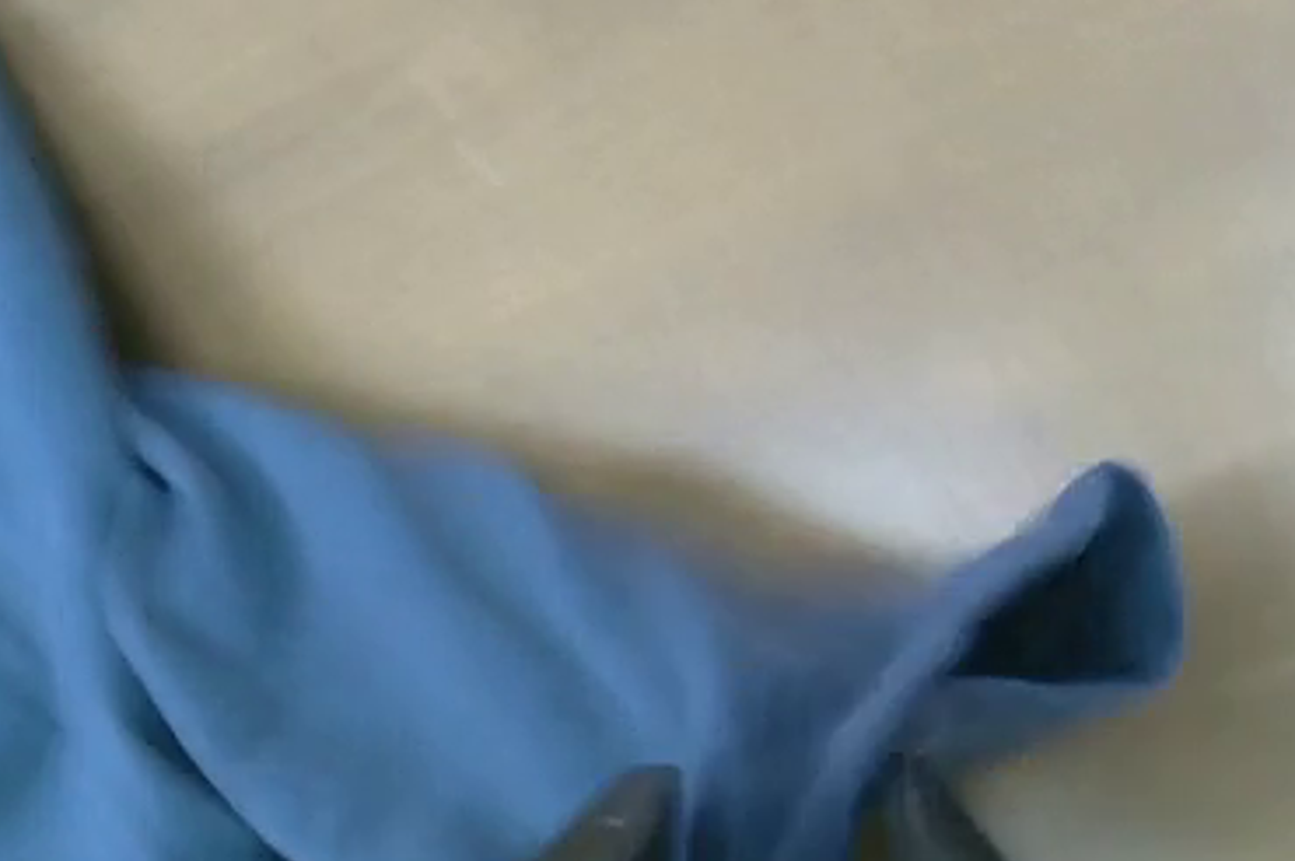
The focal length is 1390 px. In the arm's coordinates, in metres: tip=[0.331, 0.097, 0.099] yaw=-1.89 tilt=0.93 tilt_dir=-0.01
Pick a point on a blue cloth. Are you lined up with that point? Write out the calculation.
Blue cloth: pixel (131, 694)
Going straight down, the gripper lands at: (846, 773)
Gap right in the image ≈ -0.153 m
Gap up in the image ≈ 0.006 m
Image right, in the arm's axes = (cos(yaw), sin(yaw)) = (cos(-1.89), sin(-1.89)) = (-0.314, -0.949)
Image up, in the arm's axes = (-sin(yaw), cos(yaw)) = (0.949, -0.314)
Move = gap right × image right + gap up × image up = -0.153 × (-0.314, -0.949) + 0.006 × (0.949, -0.314) = (0.054, 0.143) m
New position = tip + move = (0.331, 0.097) + (0.054, 0.143) = (0.385, 0.240) m
Distance to move = √(0.054² + 0.143²) = 0.153 m
Lined up (within 0.02 m)? 0.153 ≥ 0.02, so no
